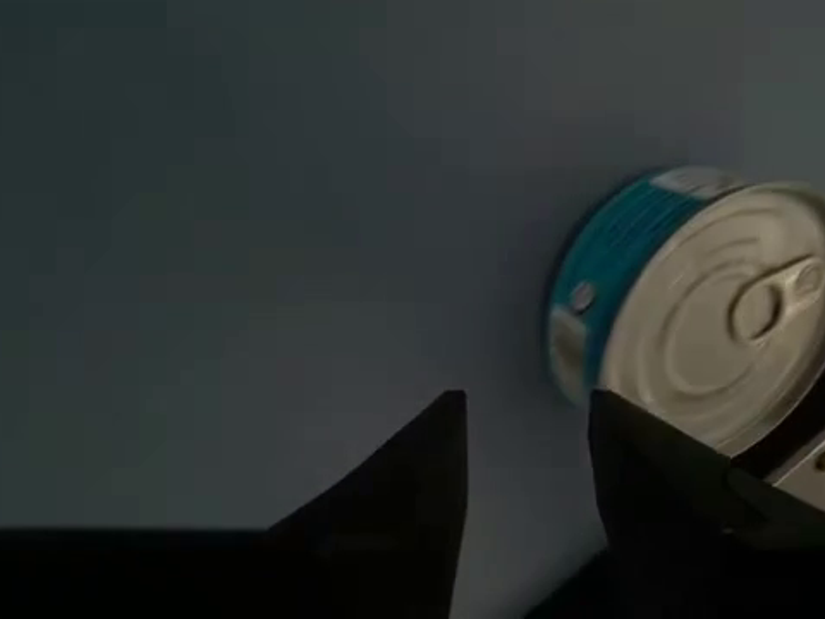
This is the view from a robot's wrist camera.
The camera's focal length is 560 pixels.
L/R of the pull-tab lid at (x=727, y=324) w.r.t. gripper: Right.
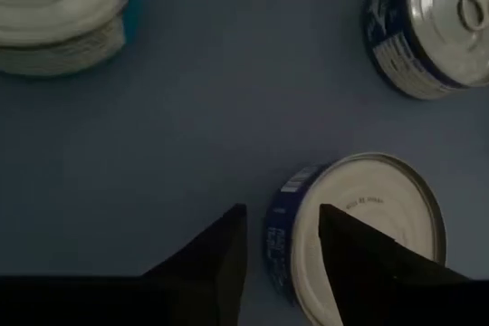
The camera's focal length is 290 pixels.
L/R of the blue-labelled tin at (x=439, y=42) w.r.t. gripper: Right.
